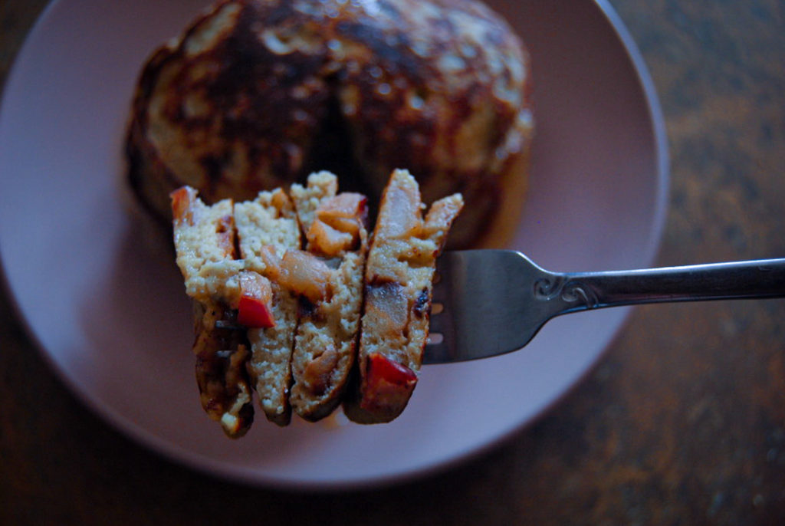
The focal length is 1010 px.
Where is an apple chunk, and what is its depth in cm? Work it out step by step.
Location: (386, 384)
Edges: (381, 411), (391, 359)
Apparent size = sqrt((391 - 381)**2 + (411 - 359)**2) = 53 px
True size ~ 1.2 cm
Distance = focal length * true size / apparent size = 1010 * 1.2 / 53 = 22.9 cm
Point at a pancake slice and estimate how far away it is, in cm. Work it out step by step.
Location: (398, 299)
Edges: (374, 422), (412, 176)
Apparent size = sqrt((412 - 374)**2 + (422 - 176)**2) = 249 px
True size ~ 5.8 cm
Distance = focal length * true size / apparent size = 1010 * 5.8 / 249 = 23.5 cm
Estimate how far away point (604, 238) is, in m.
0.340
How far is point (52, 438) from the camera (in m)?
0.333
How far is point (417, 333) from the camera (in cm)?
23.6
